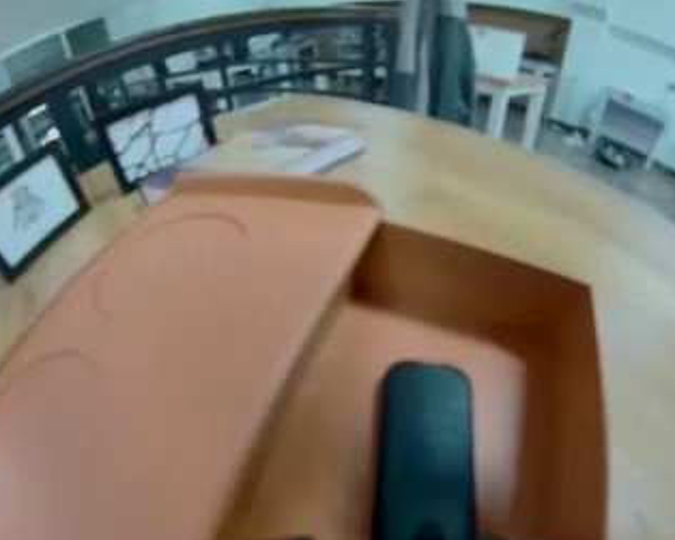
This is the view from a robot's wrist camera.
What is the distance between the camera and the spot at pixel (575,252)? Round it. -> approx. 25 centimeters
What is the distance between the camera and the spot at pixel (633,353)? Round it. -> approx. 16 centimeters
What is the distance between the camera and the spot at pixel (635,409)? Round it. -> approx. 13 centimeters
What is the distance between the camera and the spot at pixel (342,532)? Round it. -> approx. 10 centimeters
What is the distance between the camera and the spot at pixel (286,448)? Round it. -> approx. 13 centimeters
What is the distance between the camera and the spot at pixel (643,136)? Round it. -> approx. 298 centimeters
